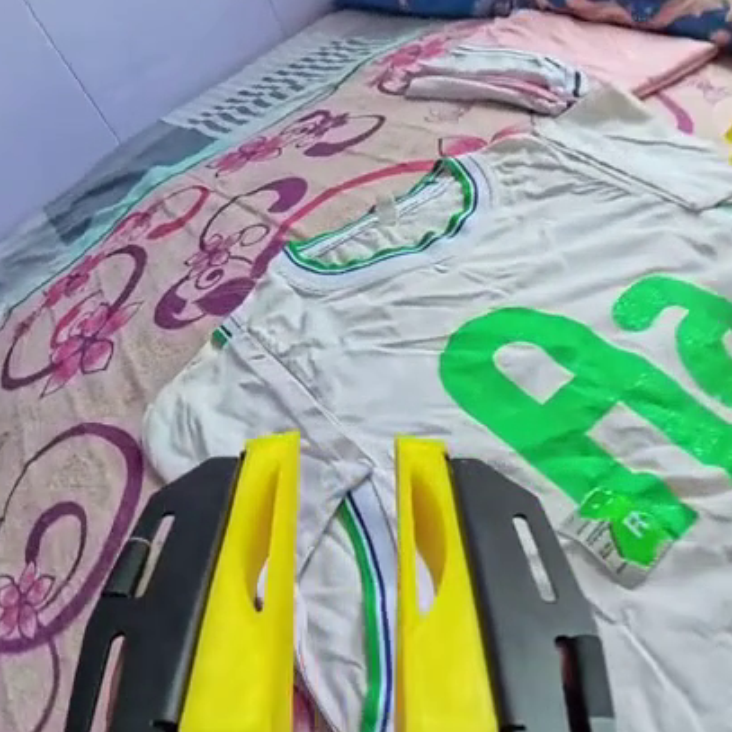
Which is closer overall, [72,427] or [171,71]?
[72,427]

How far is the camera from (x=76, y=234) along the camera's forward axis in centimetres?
110.1

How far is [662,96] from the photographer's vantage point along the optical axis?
0.67m

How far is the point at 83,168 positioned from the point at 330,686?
71.20 inches

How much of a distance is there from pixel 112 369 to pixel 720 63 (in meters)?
1.13

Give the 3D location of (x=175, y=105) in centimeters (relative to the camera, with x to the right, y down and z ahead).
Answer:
(-65.8, -94.1, 161.5)

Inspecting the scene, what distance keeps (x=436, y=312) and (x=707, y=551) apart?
1.019 ft

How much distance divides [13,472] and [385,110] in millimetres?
850

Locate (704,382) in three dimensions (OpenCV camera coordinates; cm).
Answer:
(25.5, 0.5, 33.6)

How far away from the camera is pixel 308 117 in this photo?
101.5cm

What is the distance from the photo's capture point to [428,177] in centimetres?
66.6

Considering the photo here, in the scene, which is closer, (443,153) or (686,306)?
(686,306)

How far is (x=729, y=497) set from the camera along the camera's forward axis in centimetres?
27.4

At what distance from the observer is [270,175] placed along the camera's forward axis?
2.773 feet

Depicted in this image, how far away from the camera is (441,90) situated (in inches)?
32.97

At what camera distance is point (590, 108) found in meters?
0.63

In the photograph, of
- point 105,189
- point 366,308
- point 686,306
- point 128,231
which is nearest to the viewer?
point 686,306

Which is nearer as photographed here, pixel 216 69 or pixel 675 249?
pixel 675 249

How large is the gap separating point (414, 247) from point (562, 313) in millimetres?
196

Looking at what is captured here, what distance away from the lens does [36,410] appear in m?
0.63

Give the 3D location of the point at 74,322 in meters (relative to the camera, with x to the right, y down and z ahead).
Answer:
(-0.478, -0.084, 0.758)

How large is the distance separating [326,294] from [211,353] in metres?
0.14

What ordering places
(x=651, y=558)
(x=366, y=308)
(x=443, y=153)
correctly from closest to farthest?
(x=651, y=558) < (x=366, y=308) < (x=443, y=153)
